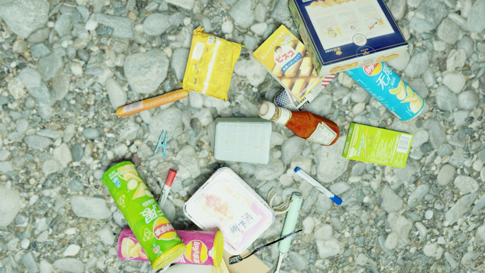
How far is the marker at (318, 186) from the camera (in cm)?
82.1
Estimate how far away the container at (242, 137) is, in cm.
73.0
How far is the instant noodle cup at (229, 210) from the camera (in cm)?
76.9
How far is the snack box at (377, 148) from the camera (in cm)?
82.1
